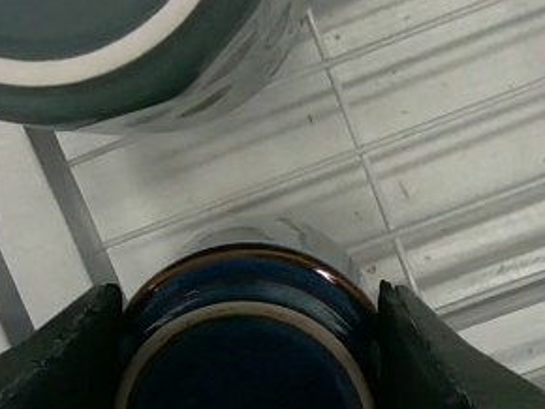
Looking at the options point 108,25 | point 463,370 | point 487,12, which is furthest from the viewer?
point 487,12

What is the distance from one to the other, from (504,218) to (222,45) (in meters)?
0.156

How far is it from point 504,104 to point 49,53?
17.1 centimetres

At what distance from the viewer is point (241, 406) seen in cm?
12.9

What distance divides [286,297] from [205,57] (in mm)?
44

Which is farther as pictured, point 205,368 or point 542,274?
point 542,274

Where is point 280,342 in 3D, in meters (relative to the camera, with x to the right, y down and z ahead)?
(0.001, 0.024, 0.126)

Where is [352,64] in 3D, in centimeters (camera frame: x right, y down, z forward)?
(2.7, -4.8, 25.0)

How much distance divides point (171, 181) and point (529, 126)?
124 millimetres

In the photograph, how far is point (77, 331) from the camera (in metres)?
0.118

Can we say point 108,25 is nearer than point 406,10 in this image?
Yes

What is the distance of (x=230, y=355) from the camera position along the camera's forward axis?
128 millimetres

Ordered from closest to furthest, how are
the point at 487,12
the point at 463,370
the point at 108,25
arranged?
the point at 463,370 < the point at 108,25 < the point at 487,12

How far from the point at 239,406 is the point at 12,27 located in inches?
2.96

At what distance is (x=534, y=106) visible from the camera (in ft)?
0.811

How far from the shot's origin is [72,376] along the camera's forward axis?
112 mm

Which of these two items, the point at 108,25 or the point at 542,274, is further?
the point at 542,274

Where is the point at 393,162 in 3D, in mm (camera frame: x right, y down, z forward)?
(42, -15, 253)

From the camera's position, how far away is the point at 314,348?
0.410 feet

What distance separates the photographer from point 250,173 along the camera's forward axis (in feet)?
0.841

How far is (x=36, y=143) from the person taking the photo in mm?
260

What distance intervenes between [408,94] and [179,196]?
8.7 cm

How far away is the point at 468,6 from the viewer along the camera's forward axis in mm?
245
